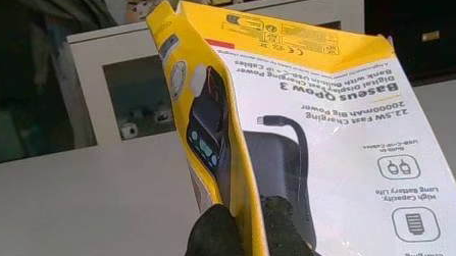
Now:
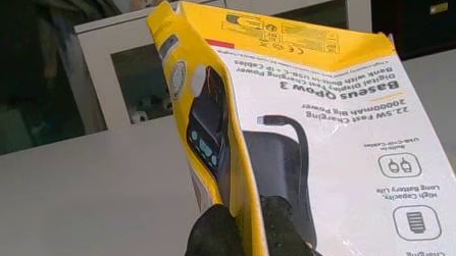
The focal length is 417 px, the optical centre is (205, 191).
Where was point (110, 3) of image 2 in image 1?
[106, 13]
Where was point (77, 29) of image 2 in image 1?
[69, 39]
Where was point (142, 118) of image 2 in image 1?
[132, 131]
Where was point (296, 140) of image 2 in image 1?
moved
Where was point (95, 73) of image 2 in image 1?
[86, 84]
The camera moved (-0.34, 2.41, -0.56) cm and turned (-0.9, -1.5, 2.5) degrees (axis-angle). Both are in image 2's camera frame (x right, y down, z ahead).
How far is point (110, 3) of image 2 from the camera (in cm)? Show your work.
Same point in image 1: (106, 13)
Lens distortion: small
With the camera's turn undone = (106, 13) rotated by (0.9, 1.5, -2.5) degrees = (109, 11)
Shift in y = 11 - 3 = 8 px, too small to triangulate
Estimated depth ≈ 127.1 cm
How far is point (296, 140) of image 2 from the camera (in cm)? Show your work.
Same point in image 1: it moved, so can't triangulate
Estimated depth ≈ 14.9 cm
